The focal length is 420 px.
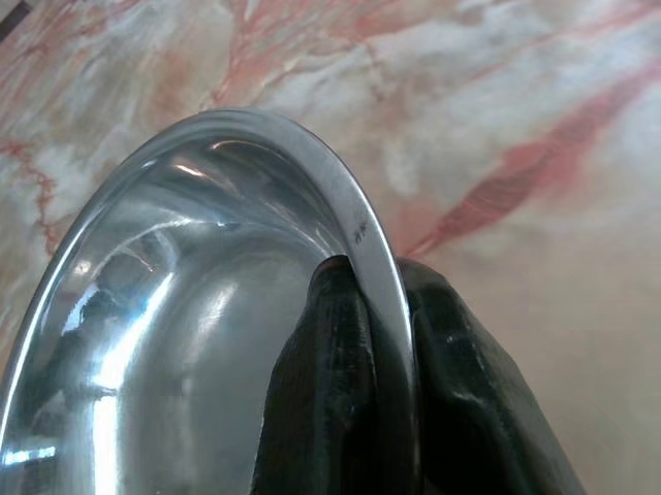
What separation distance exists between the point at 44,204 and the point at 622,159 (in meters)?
0.343

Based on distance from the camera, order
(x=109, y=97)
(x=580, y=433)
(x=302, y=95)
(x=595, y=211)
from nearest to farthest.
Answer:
(x=580, y=433) < (x=595, y=211) < (x=302, y=95) < (x=109, y=97)

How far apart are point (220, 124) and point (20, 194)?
0.991 ft

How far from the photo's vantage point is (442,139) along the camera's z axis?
154 millimetres

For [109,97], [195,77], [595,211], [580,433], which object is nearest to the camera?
[580,433]

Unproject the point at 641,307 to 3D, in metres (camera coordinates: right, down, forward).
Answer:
(0.076, 0.016, 0.102)

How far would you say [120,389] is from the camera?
6.27 inches

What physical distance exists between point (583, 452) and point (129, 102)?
1.078 feet

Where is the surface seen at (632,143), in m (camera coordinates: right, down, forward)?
(0.088, -0.029, 0.122)

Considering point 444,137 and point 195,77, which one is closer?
point 444,137

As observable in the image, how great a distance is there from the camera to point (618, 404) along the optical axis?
95mm

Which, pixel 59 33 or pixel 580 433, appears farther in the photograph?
pixel 59 33

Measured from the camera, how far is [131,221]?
0.515ft

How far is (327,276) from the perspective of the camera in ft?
0.255

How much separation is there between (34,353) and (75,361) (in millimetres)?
14

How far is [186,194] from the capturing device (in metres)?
0.148

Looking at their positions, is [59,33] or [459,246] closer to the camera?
[459,246]

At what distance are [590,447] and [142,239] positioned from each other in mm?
154

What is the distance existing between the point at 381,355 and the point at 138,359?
12.9 cm

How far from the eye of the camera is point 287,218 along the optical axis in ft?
0.449

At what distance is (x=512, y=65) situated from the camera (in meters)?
0.154

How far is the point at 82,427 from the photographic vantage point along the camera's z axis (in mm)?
155

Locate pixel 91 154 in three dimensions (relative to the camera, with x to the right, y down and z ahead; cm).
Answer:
(-17.2, -6.4, 29.8)
